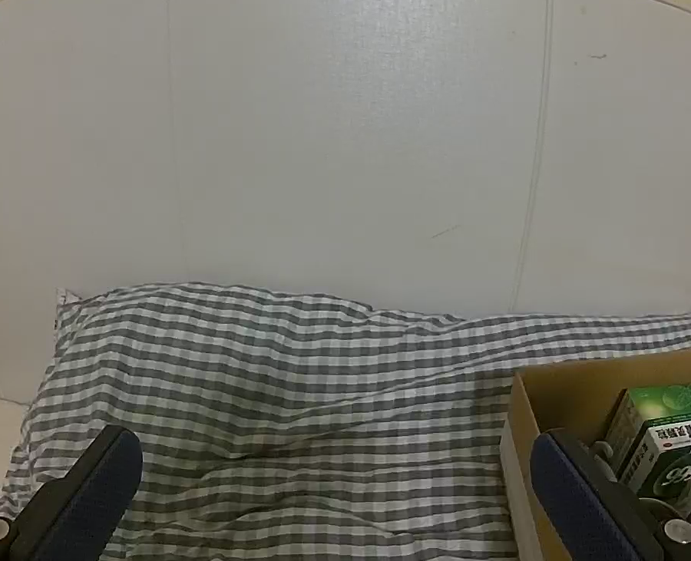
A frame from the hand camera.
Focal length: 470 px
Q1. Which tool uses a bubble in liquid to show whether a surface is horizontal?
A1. A spirit level

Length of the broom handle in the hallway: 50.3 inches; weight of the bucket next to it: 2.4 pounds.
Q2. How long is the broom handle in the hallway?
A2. 50.3 inches

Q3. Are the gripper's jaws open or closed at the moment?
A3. The gripper is open.

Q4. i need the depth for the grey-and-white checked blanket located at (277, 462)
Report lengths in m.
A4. 0.386 m.

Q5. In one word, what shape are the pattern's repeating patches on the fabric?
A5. Square

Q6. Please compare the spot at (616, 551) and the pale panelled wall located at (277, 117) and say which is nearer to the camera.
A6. The spot at (616, 551).

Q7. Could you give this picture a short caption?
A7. Checked cloth beside an open cardboard box

